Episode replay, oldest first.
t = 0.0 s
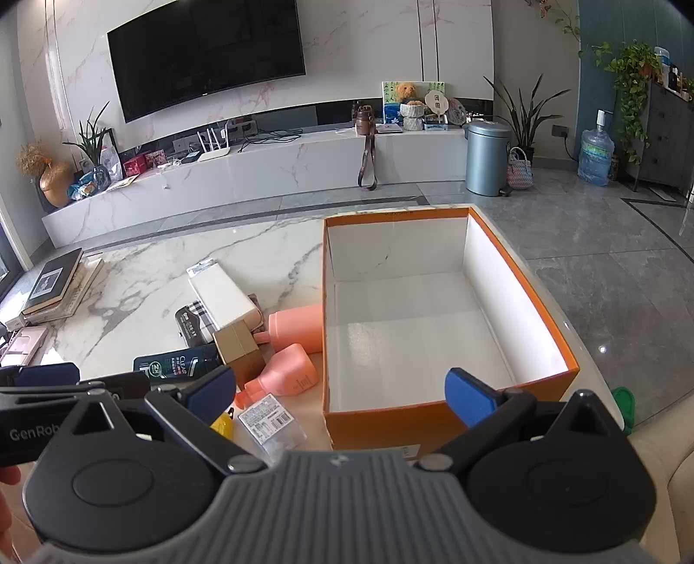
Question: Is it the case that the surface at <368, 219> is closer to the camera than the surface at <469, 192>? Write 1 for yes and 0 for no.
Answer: 1

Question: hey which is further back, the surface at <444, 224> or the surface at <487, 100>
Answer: The surface at <487, 100>

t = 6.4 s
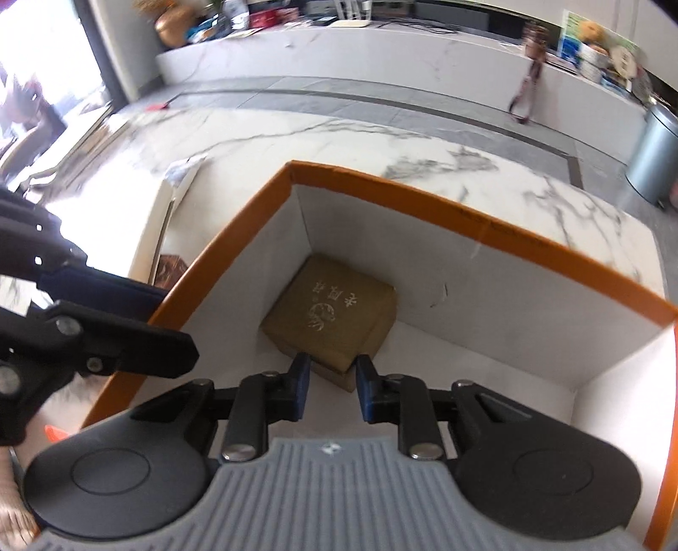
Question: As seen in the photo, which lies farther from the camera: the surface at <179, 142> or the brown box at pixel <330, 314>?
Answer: The surface at <179, 142>

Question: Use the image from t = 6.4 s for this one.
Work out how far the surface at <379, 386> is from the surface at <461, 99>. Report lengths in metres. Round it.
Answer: 1.5 m

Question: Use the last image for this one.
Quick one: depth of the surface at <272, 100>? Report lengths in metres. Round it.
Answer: 1.4 m

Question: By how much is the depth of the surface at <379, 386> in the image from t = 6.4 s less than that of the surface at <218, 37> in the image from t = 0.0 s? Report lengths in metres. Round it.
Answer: 1.2 m

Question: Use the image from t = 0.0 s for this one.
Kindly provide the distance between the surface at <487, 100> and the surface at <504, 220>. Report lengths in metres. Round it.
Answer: 0.9 m

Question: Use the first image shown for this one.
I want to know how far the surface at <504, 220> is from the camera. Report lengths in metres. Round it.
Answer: 1.4 m

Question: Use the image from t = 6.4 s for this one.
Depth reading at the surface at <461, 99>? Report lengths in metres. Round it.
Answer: 1.2 m

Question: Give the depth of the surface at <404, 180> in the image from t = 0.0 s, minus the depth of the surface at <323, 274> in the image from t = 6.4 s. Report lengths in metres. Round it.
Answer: 1.6 m

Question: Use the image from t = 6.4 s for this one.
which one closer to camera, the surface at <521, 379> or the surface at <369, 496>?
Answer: The surface at <369, 496>

